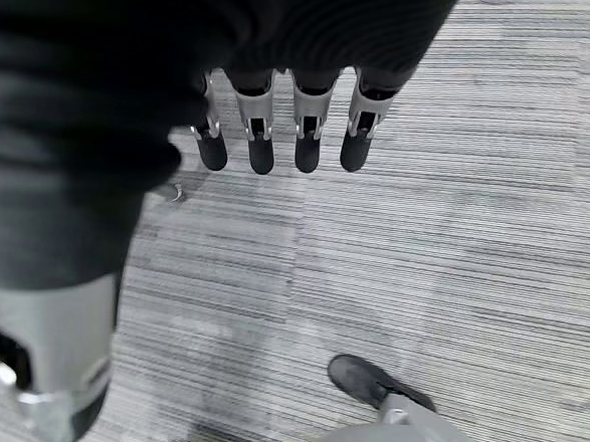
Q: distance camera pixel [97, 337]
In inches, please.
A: about 3.0 in
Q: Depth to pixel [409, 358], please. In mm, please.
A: about 525 mm
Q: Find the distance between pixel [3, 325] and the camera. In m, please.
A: about 0.063 m
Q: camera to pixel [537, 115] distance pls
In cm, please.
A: about 56.6 cm
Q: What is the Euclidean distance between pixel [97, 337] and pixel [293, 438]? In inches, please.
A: about 22.9 in
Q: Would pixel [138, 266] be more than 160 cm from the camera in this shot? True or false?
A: false
